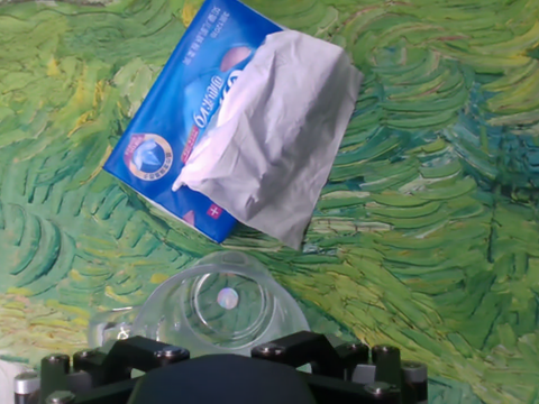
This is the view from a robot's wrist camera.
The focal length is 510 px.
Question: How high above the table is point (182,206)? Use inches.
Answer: 1.7 inches.

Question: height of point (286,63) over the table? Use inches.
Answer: 1.9 inches.

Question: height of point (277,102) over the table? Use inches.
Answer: 1.9 inches.

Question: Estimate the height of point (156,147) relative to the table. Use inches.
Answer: 1.7 inches.

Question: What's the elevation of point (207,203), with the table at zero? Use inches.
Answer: 1.8 inches.

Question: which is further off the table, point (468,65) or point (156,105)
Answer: Point (156,105).

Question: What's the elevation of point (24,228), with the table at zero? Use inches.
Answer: 0.0 inches.

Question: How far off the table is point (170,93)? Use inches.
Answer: 1.7 inches.

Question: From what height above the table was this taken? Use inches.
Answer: 14.7 inches.

